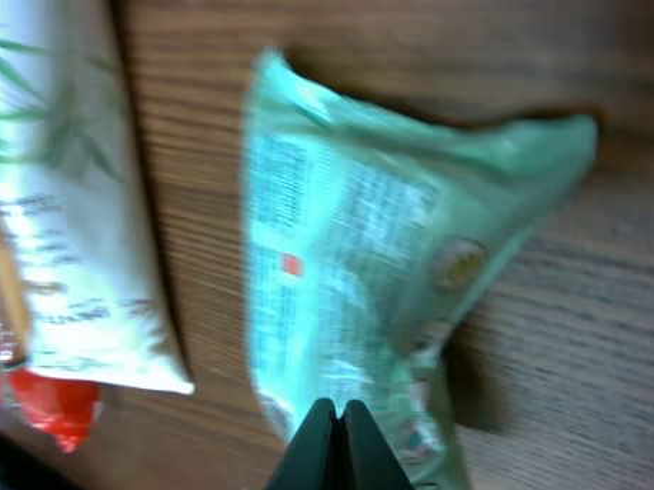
<question>Taking horizontal pixel position as a number rising toward the right, does the white packet at (x=19, y=62) score higher than the mint-green packet at (x=396, y=202)?</question>
<answer>No</answer>
<question>If the white packet at (x=19, y=62) tows the mint-green packet at (x=396, y=202) behind it, which way is the pair heading in the image, right or left?</question>
<answer>Left</answer>
<question>If you scatter-plot the objects' pixel coordinates on matplotlib's default y-up axes without inverting them, which of the white packet at (x=19, y=62) or the mint-green packet at (x=396, y=202) is plotted lower?</question>
<answer>The white packet</answer>
<question>If the image were displayed upside down on a monitor, which of the mint-green packet at (x=396, y=202) or the white packet at (x=19, y=62) would a viewer see further up the screen?</question>
<answer>The mint-green packet</answer>
